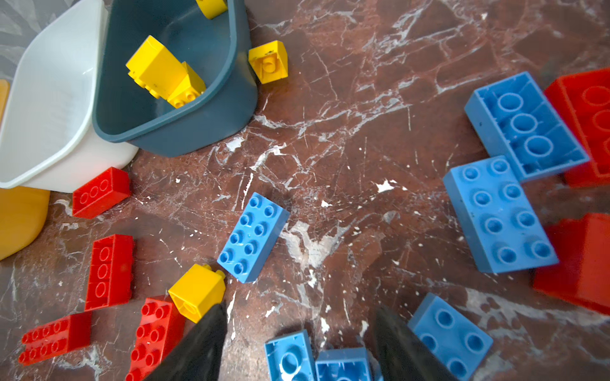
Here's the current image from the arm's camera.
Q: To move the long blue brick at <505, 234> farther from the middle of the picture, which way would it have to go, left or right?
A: Right
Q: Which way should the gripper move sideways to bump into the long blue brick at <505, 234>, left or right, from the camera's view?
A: Right
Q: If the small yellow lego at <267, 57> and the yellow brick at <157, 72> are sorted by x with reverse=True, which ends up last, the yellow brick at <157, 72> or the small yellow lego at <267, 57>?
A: The yellow brick
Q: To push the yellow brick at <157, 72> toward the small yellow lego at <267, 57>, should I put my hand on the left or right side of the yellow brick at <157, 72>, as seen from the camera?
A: Left
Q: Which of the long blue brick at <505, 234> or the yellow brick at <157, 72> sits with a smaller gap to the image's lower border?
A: The long blue brick
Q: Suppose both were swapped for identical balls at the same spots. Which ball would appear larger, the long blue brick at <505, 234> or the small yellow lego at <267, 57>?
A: The long blue brick
